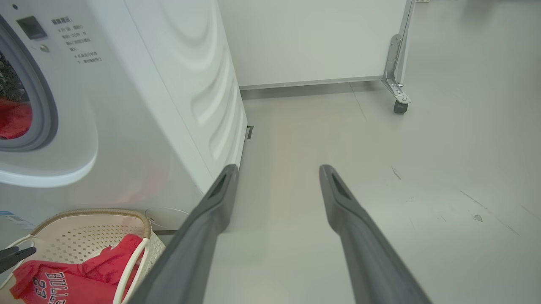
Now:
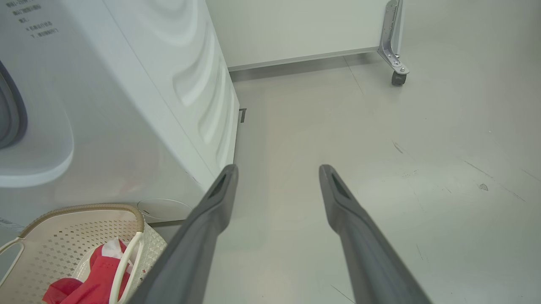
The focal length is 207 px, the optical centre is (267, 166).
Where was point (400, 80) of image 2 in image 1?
[402, 108]
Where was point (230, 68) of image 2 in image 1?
[241, 87]
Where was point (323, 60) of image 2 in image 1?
[329, 84]
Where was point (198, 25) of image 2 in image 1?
[216, 50]
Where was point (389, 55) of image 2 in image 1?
[392, 85]
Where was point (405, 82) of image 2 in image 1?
[407, 111]
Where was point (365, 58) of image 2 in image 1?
[370, 85]
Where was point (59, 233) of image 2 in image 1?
[67, 233]
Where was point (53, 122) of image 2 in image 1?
[80, 132]
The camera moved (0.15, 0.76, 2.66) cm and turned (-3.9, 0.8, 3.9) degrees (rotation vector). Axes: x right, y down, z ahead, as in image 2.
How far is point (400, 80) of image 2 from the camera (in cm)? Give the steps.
Match in image 1: (402, 108)
Lens distortion: small
Corrected for the turn = (402, 108) rotated by (3.9, -0.8, -3.9) degrees = (396, 84)
Parallax in x = 396 - 400 = -4 px, too small to triangulate
Depth ≈ 69.2 cm
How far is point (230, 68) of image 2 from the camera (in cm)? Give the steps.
Match in image 1: (241, 87)
Lens distortion: small
Corrected for the turn = (241, 87) rotated by (3.9, -0.8, -3.9) degrees = (231, 72)
Parallax in y = 72 - 68 = 4 px, too small to triangulate
Depth ≈ 84.2 cm
